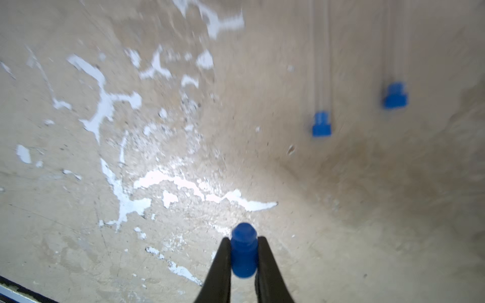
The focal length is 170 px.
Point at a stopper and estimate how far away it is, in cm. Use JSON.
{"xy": [243, 255], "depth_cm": 8.2}
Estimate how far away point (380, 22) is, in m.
0.153
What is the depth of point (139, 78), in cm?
15.5
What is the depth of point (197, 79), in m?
0.156
